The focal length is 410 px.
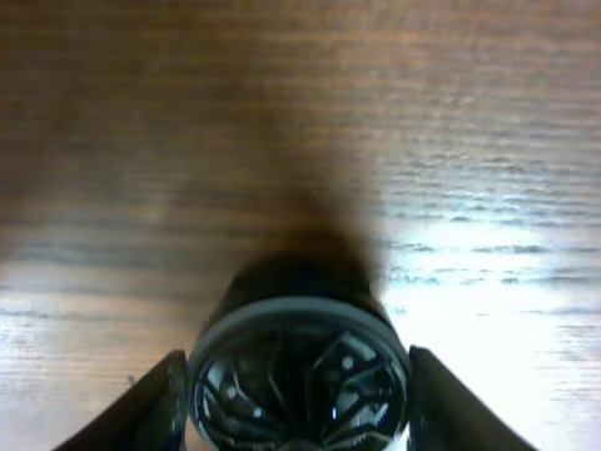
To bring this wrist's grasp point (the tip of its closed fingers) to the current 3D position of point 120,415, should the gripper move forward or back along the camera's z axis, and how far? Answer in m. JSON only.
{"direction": "back", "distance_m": 0.029}

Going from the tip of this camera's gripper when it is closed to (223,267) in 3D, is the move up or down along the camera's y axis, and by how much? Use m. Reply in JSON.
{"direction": "up", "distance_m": 0.024}

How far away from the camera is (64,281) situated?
0.10 metres

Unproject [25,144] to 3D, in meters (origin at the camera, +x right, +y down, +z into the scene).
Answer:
(-0.063, -0.018, 0.089)

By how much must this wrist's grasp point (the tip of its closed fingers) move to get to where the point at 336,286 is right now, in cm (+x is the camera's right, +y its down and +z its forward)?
(1.2, -2.0, 0.1)

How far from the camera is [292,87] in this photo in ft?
0.28

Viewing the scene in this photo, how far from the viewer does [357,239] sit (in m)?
0.10

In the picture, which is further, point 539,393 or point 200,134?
point 539,393

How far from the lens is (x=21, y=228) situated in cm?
9.9

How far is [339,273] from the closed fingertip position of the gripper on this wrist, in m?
0.03

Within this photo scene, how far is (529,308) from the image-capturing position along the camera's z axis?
113 millimetres

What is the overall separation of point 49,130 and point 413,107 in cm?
8.1

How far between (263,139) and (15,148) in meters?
0.06

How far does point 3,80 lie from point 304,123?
2.57 inches

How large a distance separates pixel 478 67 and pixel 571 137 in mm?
28

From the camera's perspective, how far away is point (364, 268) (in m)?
0.11

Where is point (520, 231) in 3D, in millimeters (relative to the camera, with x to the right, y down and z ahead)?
(55, 1, 103)

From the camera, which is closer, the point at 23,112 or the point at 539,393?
the point at 23,112

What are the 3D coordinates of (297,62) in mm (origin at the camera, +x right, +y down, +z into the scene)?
(-1, -34, 84)

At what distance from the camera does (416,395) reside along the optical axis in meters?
0.07

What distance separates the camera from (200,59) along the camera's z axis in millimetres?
83

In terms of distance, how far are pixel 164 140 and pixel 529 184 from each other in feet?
0.28

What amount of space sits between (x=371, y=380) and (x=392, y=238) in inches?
1.41

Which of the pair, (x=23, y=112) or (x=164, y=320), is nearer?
(x=23, y=112)

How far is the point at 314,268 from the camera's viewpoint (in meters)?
0.10
